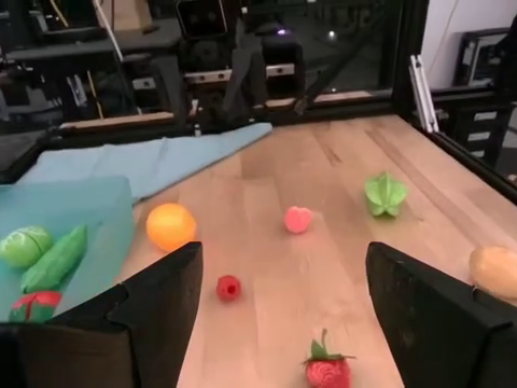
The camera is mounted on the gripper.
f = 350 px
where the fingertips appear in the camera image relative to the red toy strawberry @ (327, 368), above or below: above
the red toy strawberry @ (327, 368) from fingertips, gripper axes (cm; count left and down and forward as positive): [-4.0, 13.9, 9.0]
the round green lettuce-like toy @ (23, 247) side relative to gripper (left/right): left
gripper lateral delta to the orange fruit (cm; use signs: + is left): 10.2
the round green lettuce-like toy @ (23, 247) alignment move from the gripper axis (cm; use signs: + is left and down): [26.0, 12.1]
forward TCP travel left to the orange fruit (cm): 25.0
